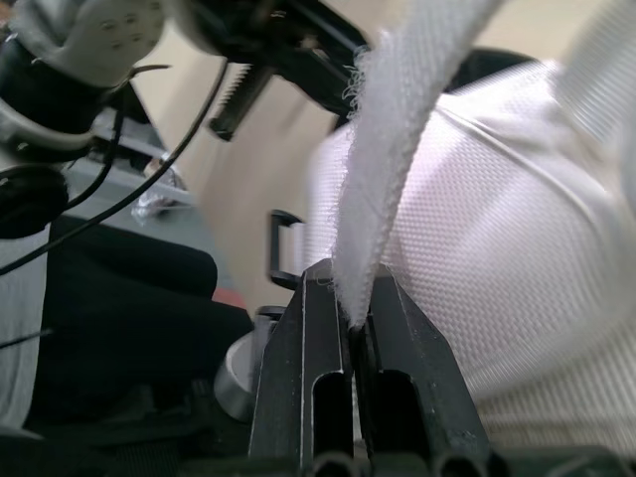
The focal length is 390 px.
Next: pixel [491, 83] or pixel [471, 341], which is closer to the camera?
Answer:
Depth-wise, of pixel [491, 83] and pixel [471, 341], the nearer is pixel [471, 341].
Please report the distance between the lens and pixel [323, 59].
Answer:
In camera coordinates, pixel [323, 59] has a depth of 153 mm.
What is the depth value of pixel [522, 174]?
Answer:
Along the camera's viewing axis, pixel [522, 174] is 96 mm out.
